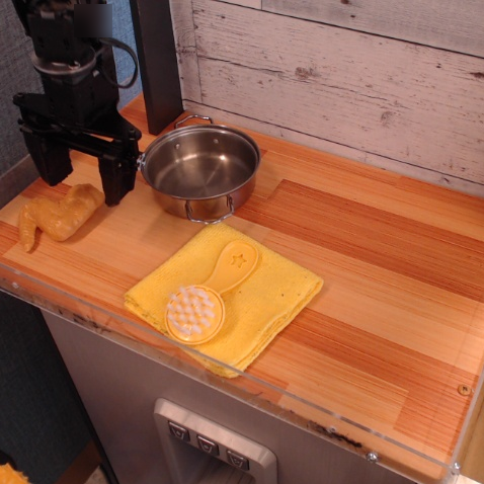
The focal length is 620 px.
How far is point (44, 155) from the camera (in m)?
0.457
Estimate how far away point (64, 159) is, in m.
0.483
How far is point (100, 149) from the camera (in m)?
0.438
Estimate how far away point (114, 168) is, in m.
0.431
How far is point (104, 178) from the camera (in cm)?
44.2
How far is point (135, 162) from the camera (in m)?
0.432
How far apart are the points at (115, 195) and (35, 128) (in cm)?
7.4
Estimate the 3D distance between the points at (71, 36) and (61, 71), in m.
0.023
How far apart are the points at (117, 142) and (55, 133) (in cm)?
5.2
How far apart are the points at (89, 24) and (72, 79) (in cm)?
3.8
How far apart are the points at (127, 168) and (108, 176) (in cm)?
1.5
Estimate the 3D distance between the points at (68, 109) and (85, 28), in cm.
5.7
